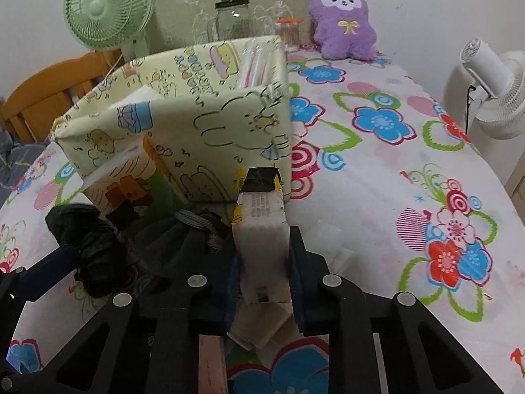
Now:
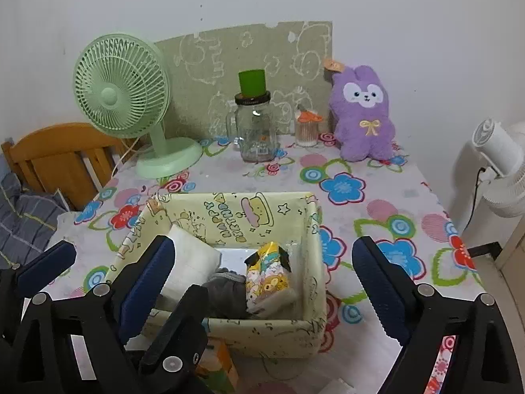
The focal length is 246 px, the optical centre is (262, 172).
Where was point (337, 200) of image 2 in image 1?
[315, 81]
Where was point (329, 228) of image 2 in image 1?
[307, 97]
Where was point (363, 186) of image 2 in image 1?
[344, 73]
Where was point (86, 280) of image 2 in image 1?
[58, 173]
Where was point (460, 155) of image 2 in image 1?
[450, 79]
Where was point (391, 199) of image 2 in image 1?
[372, 82]
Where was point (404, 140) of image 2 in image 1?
[388, 53]
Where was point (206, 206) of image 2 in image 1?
[176, 61]
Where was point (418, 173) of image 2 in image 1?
[401, 70]
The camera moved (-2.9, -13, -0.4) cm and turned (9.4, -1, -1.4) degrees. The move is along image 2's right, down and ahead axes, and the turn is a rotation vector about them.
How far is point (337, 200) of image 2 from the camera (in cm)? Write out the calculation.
Same point in image 1: (315, 81)
Lens distortion: too large to triangulate
Depth by eye ≈ 39.5 cm
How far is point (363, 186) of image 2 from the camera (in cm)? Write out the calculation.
Same point in image 1: (344, 73)
Lens distortion: too large to triangulate
Depth by eye ≈ 41.5 cm
